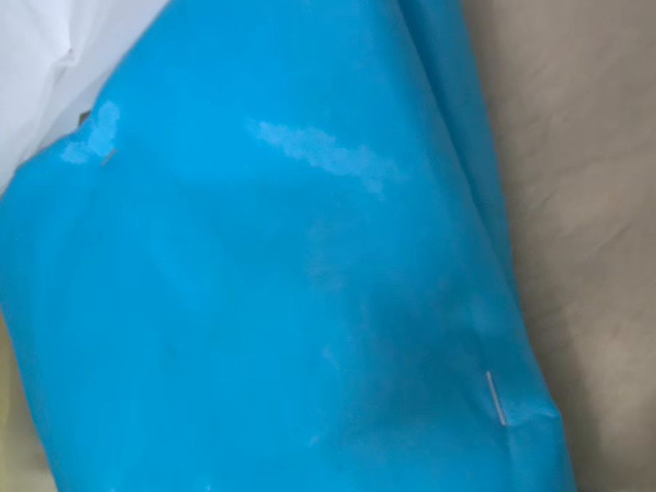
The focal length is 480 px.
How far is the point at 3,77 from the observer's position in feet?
0.66

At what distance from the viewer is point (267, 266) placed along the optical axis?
0.13 m

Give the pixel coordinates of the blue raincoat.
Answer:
[272, 321]

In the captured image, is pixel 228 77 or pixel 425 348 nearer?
pixel 425 348

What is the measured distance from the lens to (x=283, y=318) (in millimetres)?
128

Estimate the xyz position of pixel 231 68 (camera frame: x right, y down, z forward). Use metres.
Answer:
(-0.021, -0.039, 0.126)

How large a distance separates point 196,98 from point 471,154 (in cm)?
7.4

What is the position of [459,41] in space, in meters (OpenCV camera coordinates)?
(0.029, -0.040, 0.103)

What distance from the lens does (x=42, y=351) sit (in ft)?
0.72

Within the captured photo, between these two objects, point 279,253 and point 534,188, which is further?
point 279,253

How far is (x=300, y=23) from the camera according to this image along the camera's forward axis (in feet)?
0.37

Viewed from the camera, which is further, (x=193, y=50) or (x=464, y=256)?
(x=193, y=50)

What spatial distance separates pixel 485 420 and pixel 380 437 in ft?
0.09

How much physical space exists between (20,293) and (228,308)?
0.13 metres

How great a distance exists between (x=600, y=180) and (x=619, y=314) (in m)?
0.03

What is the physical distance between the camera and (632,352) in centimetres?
9.2

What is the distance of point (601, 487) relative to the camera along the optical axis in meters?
0.10

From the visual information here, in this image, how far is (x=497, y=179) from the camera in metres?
0.10
